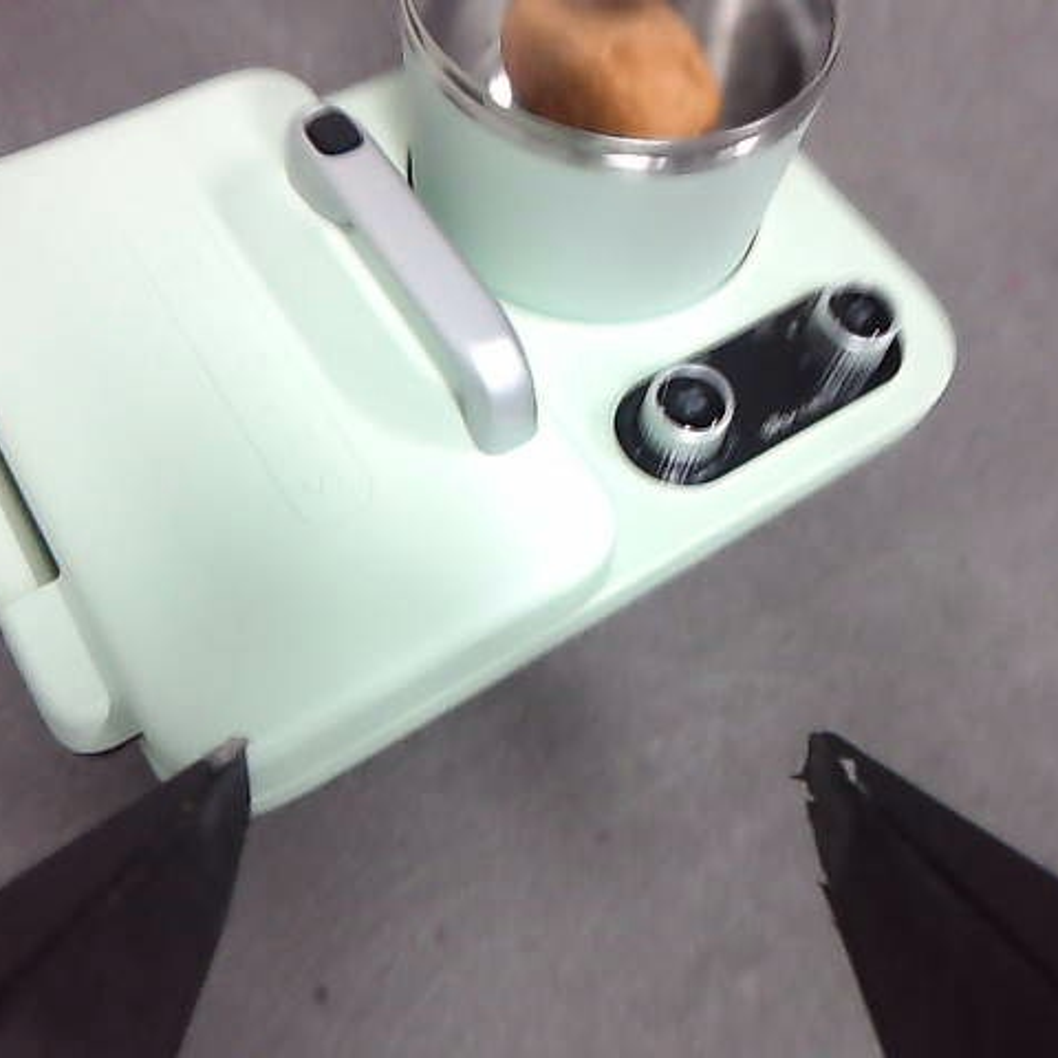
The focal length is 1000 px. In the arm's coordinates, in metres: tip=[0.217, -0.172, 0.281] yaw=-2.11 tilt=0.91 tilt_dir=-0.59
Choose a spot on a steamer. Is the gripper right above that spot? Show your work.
Steamer: at (578, 219)
Where the gripper would land: (490, 1010)
Gap right in the image: about 0.025 m
Gap up in the image: about 0.237 m
Image right, in the arm's axes = (cos(yaw), sin(yaw)) = (cos(-2.11), sin(-2.11)) = (-0.513, -0.858)
Image up, in the arm's axes = (-sin(yaw), cos(yaw)) = (0.858, -0.513)
Move = gap right * image right + gap up * image up = 0.025 * (-0.513, -0.858) + 0.237 * (0.858, -0.513) = (0.191, -0.143) m
Goal = tip + move = (0.217, -0.172) + (0.191, -0.143) = (0.408, -0.315) m
Length of the move = sqrt(0.191^2 + (-0.143)^2) = 0.239 m
Lined up (within 0.02 m)? 0.239 >= 0.02, so no
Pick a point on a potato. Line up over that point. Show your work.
Potato: at (607, 69)
Where the gripper would land: (490, 1010)
Gap right in the image: about 0.034 m
Gap up in the image: about 0.286 m
Image right, in the arm's axes = (cos(yaw), sin(yaw)) = (cos(-2.11), sin(-2.11)) = (-0.513, -0.858)
Image up, in the arm's axes = (-sin(yaw), cos(yaw)) = (0.858, -0.513)
Move = gap right * image right + gap up * image up = 0.034 * (-0.513, -0.858) + 0.286 * (0.858, -0.513) = (0.228, -0.176) m
Goal = tip + move = (0.217, -0.172) + (0.228, -0.176) = (0.445, -0.348) m
Length of the move = sqrt(0.228^2 + (-0.176)^2) = 0.288 m
Lined up to begin with (within 0.02 m)? 0.288 >= 0.02, so no
